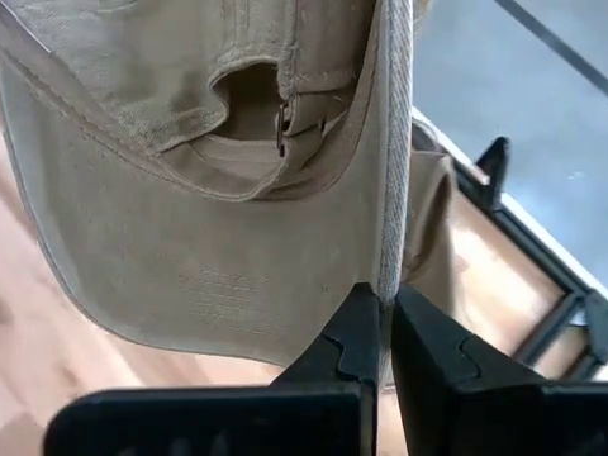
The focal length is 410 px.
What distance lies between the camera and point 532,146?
1.405m

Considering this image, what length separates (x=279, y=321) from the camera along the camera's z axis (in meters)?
0.154

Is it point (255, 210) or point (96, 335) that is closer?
point (255, 210)

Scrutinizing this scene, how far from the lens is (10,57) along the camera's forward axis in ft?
0.514

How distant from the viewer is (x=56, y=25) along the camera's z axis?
0.527 feet

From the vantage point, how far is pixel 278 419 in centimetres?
3.6

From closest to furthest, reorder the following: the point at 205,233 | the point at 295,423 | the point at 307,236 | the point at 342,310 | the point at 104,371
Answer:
the point at 295,423 < the point at 342,310 < the point at 307,236 < the point at 205,233 < the point at 104,371

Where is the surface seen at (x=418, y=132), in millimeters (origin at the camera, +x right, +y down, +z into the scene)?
(143, -119, 498)

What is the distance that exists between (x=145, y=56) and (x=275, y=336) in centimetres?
12.1

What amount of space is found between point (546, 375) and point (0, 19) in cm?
51.0

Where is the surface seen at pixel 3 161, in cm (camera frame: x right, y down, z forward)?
(-34.3, -7.6, 50.6)

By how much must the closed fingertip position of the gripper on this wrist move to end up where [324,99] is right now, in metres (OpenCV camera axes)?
(-0.015, -0.062, 0.030)

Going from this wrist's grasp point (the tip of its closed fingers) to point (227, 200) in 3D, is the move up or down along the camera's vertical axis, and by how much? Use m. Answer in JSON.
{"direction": "up", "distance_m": 0.029}

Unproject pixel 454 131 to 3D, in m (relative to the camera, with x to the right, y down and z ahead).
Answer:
(0.540, -0.349, 1.427)

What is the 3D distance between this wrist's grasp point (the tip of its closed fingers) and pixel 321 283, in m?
0.035

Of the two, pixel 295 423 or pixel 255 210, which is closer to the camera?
pixel 295 423

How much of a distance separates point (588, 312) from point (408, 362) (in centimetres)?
45.7

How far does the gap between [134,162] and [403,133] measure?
11.9cm

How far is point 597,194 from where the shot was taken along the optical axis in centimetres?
134.2

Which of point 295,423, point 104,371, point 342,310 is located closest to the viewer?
point 295,423

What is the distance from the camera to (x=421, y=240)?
0.377 m

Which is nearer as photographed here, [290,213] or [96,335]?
[290,213]

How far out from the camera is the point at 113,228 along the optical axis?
0.174 meters

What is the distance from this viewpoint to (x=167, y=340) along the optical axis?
17.2cm

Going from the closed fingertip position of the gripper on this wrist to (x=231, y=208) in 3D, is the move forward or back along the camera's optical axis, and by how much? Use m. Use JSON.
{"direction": "forward", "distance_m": 0.052}

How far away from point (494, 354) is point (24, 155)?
0.183m

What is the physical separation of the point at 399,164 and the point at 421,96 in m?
1.517
